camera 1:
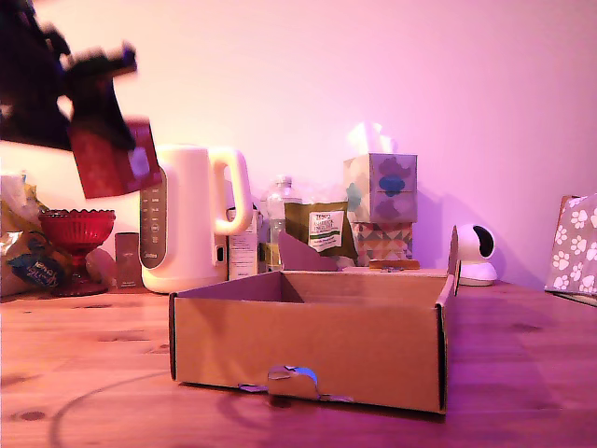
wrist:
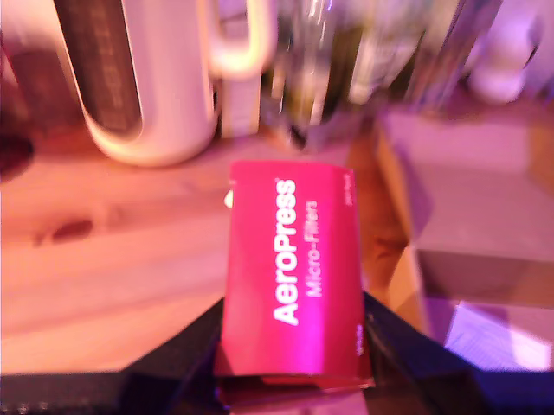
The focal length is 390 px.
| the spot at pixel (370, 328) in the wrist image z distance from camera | 9.7 cm |
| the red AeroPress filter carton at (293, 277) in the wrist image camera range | 10.1 cm |
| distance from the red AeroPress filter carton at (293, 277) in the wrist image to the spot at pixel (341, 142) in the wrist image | 44.5 cm |
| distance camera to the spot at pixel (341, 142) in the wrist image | 52.4 cm |
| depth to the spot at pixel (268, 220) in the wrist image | 10.9 cm |
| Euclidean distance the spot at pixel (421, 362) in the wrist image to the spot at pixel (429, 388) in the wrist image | 1.3 cm |
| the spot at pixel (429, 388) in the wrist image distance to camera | 6.6 cm |
